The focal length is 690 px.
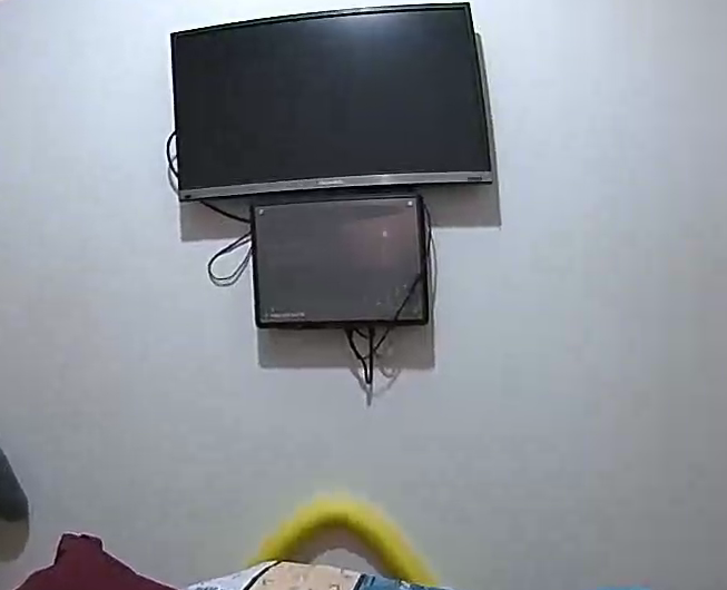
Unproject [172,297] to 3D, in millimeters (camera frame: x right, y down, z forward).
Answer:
(-465, 2, 1639)

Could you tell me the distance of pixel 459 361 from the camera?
5.201ft

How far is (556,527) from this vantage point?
1.558 metres

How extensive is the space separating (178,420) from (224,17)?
40.93 inches

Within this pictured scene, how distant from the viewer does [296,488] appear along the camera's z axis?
5.267 feet

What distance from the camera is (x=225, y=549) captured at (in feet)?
5.290

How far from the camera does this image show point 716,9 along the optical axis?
156.0 cm

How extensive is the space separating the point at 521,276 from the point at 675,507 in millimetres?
681

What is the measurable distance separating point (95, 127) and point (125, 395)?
71.1cm

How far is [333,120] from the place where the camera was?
1.553 m

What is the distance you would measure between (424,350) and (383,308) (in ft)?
0.498

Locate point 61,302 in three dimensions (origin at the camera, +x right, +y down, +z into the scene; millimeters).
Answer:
(-773, 3, 1659)

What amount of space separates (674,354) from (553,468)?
40.6 cm

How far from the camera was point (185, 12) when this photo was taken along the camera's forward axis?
65.22 inches

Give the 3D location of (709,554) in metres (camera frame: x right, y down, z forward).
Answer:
(0.928, 0.598, 1.525)

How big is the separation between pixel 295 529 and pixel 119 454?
49.3cm

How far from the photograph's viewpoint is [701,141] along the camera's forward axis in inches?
61.24

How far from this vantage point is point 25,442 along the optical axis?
1.654m
